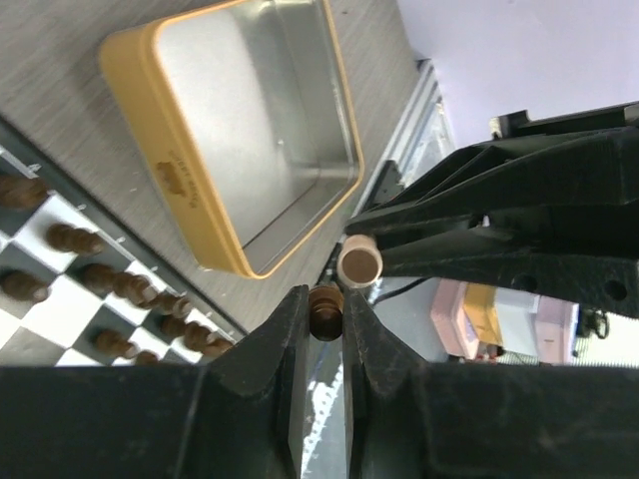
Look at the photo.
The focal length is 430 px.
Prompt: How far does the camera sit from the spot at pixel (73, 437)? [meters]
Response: 0.031 meters

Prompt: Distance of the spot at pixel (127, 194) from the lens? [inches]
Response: 11.5 inches

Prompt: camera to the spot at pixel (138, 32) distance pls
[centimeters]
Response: 24.5 centimeters

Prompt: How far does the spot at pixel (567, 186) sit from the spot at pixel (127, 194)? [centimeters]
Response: 26.0 centimeters

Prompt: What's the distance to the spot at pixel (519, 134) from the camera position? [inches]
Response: 8.1 inches

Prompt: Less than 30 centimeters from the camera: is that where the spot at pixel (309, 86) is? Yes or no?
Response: No

